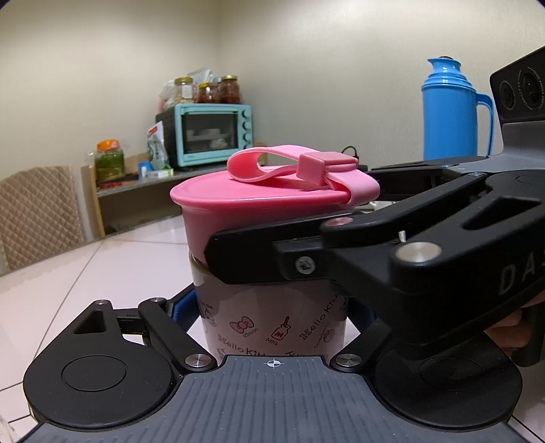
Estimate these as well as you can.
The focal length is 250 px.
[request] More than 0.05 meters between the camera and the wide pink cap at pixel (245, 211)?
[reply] yes
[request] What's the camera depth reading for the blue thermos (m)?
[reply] approximately 0.356 meters
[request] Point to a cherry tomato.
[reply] I can't see the cherry tomato here.
